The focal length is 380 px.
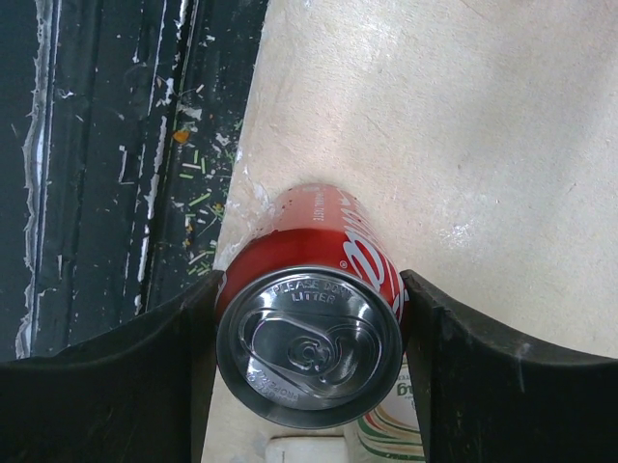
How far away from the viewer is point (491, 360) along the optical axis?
69mm

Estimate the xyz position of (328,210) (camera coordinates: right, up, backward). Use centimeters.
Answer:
(0.5, 1.0, -14.4)

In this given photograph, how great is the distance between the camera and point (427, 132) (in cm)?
20.3

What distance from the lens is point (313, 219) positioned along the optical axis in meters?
0.129

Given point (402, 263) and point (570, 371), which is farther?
point (402, 263)

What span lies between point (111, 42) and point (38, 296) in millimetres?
154

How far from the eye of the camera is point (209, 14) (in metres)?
0.194

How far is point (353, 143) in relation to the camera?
205 millimetres

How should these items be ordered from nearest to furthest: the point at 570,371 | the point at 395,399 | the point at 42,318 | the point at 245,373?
1. the point at 570,371
2. the point at 245,373
3. the point at 395,399
4. the point at 42,318

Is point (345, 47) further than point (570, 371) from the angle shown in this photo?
Yes

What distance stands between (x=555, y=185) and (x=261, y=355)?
0.191 meters

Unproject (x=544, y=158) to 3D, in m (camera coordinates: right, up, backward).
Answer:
(0.125, 0.043, -0.205)

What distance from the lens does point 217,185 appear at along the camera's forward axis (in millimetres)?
228

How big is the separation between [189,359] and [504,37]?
20.5 cm

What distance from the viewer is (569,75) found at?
0.633ft

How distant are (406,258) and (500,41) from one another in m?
0.123

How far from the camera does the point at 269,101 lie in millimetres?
200

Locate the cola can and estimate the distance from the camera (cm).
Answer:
[309, 338], 10.5 cm
